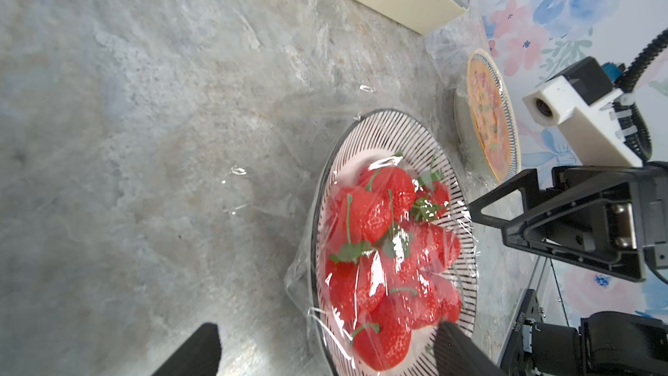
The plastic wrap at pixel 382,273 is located 0.09 meters from the end effector's fingertips.
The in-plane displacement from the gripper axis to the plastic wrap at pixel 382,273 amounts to 0.03 meters right and 0.05 meters down.
